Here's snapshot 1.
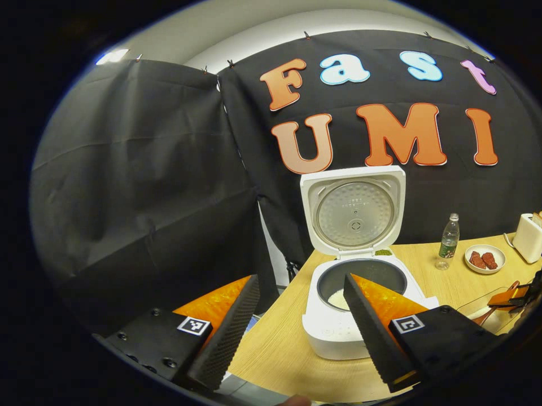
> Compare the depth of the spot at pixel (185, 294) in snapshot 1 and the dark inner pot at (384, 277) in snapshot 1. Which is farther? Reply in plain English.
Checking the spot at pixel (185, 294) in snapshot 1 against the dark inner pot at (384, 277) in snapshot 1, the farther from the camera turns out to be the spot at pixel (185, 294) in snapshot 1.
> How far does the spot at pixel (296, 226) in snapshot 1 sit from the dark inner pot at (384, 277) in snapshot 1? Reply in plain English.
Straight-line distance, the dark inner pot at (384, 277) in snapshot 1 to the spot at pixel (296, 226) in snapshot 1: 69.0cm.
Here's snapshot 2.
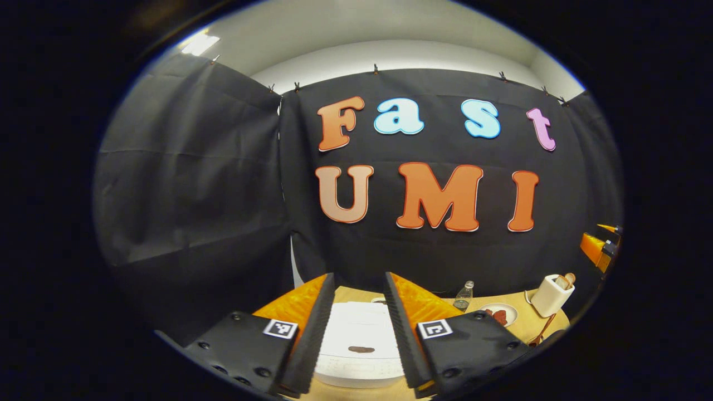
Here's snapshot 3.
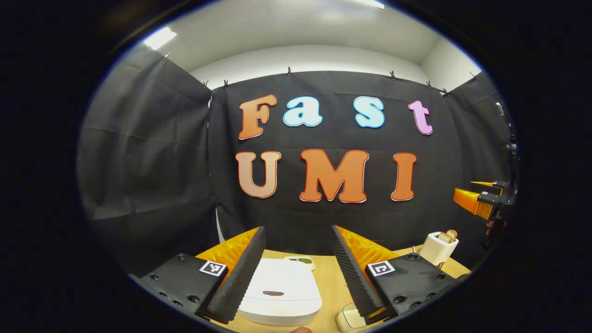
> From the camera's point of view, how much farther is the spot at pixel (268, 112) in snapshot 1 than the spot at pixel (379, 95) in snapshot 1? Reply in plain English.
The spot at pixel (268, 112) in snapshot 1 is farther from the camera than the spot at pixel (379, 95) in snapshot 1 by 36.4cm.
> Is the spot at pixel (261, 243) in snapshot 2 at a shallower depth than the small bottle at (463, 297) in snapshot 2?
No.
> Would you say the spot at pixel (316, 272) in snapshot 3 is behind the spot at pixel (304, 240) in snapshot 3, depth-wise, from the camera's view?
No.
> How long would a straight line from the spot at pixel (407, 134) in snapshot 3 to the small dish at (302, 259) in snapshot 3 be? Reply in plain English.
The segment joining the spot at pixel (407, 134) in snapshot 3 and the small dish at (302, 259) in snapshot 3 has a length of 98.0cm.
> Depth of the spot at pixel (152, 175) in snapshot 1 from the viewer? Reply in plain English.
From where the picture was taken, the spot at pixel (152, 175) in snapshot 1 is about 55.8cm away.
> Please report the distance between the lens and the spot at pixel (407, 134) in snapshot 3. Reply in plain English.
Seen from the camera, the spot at pixel (407, 134) in snapshot 3 lies at a depth of 66.8cm.
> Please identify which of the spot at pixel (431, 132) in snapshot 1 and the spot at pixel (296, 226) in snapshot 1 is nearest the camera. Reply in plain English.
Of the spot at pixel (431, 132) in snapshot 1 and the spot at pixel (296, 226) in snapshot 1, the lower depth value goes to the spot at pixel (431, 132) in snapshot 1.
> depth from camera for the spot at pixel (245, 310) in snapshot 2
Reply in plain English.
The spot at pixel (245, 310) in snapshot 2 lies at roughly 62.8cm from the camera.
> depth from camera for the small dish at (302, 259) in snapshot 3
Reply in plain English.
Seen from the camera, the small dish at (302, 259) in snapshot 3 lies at a depth of 61.9cm.
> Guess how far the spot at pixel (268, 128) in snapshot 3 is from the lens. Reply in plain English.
Relative to the camera, the spot at pixel (268, 128) in snapshot 3 sits at a depth of 84.1cm.
